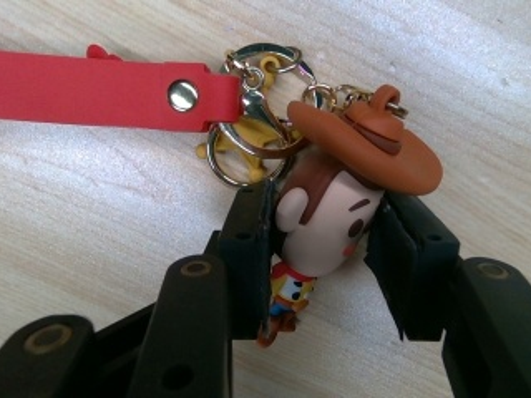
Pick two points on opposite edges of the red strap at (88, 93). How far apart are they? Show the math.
True span ≈ 1.5 cm
Edges: (87, 123), (91, 58)
Span in the image = √((91 - 87)² + (123 - 58)²) = 65 px
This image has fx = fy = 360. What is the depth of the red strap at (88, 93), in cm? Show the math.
Depth = focal length · true span / span in the image = 360 · 1.5 / 65 = 8.3 cm
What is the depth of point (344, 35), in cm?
9.8
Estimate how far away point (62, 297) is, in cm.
11.3
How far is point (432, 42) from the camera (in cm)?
9.9
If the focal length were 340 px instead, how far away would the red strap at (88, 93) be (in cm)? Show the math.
Depth = focal length · true span / span in the image = 340 · 1.5 / 65 = 7.8 cm
